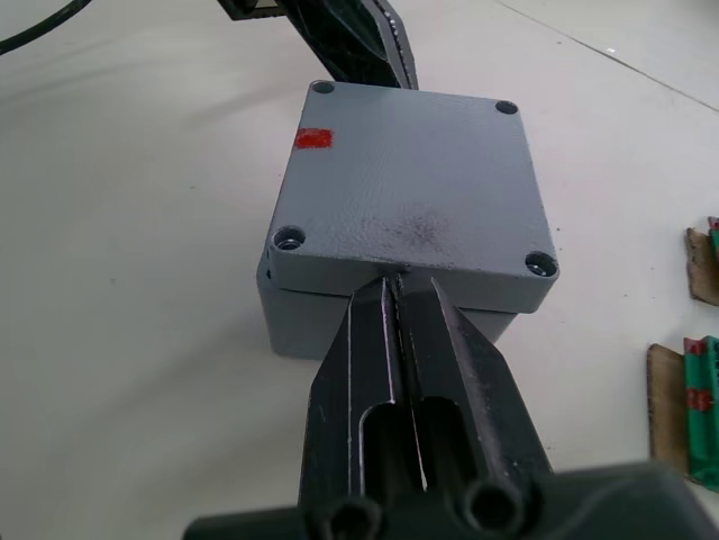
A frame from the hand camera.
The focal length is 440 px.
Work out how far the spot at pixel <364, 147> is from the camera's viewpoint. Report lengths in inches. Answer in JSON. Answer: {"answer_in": 4.8}
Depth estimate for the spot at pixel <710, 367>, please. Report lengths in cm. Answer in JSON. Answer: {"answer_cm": 14.6}
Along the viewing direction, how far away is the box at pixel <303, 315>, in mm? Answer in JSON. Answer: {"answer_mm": 117}
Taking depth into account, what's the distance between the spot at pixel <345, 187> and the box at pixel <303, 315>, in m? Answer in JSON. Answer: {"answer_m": 0.035}
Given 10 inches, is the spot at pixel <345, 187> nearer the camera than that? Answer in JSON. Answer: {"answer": true}
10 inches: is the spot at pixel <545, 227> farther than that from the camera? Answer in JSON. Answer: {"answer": false}
